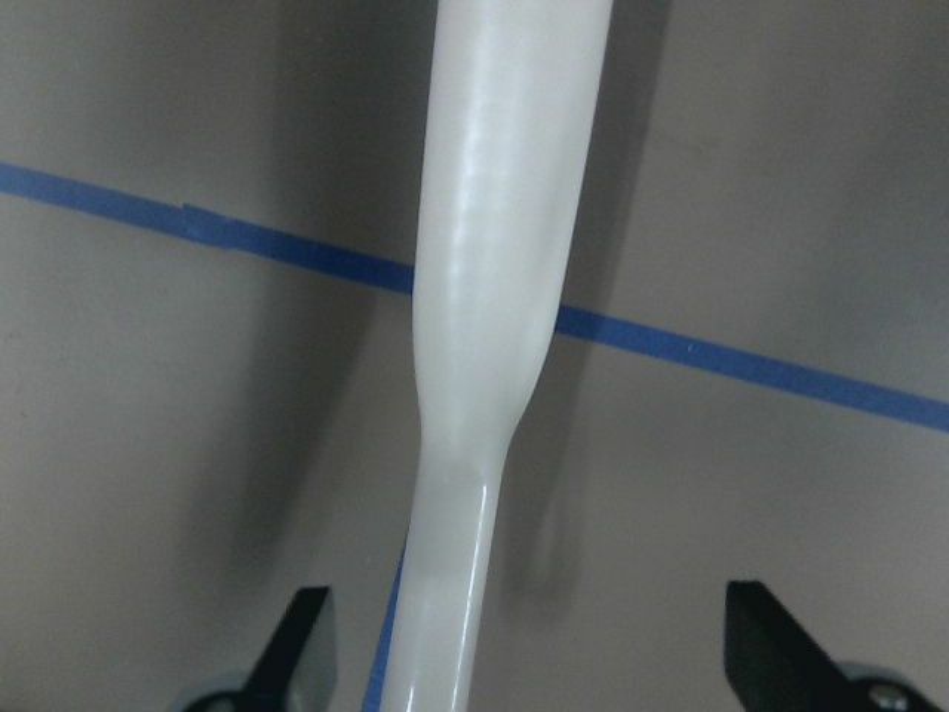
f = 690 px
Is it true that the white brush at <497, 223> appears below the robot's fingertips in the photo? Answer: no
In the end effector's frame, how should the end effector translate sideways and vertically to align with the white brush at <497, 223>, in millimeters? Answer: left by 7 / up by 90
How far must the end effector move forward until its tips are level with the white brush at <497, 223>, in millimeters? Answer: 9
